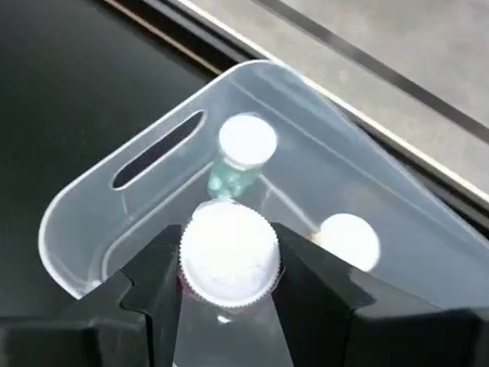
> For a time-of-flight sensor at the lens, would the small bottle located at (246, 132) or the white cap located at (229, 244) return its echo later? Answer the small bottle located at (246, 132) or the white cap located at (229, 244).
the small bottle
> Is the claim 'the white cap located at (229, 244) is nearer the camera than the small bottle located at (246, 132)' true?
yes
